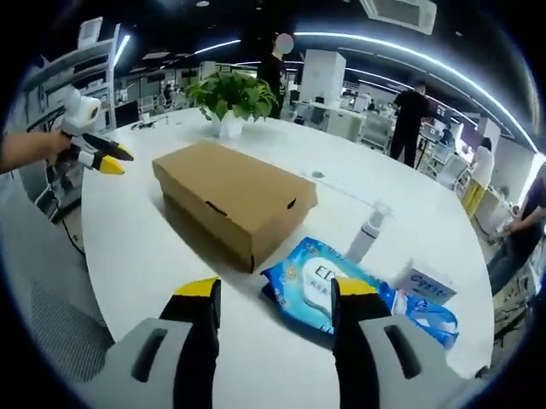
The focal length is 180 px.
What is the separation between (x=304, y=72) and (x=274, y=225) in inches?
228.24

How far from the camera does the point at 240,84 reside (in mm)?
568

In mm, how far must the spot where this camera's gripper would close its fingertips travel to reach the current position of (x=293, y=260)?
100

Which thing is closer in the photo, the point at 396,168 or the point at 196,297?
the point at 196,297

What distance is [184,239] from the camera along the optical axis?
277 millimetres

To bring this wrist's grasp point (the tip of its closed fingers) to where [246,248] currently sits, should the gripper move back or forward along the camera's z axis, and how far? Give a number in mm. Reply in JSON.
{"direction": "forward", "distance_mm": 87}

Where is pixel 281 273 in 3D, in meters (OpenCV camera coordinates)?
(0.010, 0.086, 0.203)

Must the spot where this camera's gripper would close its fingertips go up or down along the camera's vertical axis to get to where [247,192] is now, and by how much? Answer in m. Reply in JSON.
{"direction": "up", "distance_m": 0.069}

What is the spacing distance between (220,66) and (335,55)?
390.0cm

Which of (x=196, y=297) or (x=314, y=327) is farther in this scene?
(x=314, y=327)

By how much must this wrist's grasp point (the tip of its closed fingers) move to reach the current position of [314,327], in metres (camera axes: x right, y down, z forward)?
(0.034, 0.085, 0.033)

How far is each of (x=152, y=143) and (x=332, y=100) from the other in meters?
3.882

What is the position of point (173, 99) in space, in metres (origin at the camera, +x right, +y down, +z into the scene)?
(-3.494, -3.582, 4.811)

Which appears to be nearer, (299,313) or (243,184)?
(299,313)

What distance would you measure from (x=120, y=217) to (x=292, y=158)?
535mm

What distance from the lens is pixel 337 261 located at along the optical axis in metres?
0.233

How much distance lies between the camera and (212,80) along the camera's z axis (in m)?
0.521

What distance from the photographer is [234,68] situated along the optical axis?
192.15 inches

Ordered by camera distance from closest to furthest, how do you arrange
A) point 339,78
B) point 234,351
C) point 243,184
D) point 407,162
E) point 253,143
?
point 234,351 < point 243,184 < point 253,143 < point 407,162 < point 339,78

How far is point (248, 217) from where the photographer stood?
0.211 metres

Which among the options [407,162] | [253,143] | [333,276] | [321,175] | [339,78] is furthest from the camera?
[339,78]

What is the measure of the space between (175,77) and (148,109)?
154.5cm

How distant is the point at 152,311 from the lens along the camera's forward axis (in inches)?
6.50

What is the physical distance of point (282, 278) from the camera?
20.1 cm

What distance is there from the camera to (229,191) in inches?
9.80

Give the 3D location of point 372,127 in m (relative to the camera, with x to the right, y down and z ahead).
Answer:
(1.625, -1.230, 2.467)

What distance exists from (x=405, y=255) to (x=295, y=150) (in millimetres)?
527
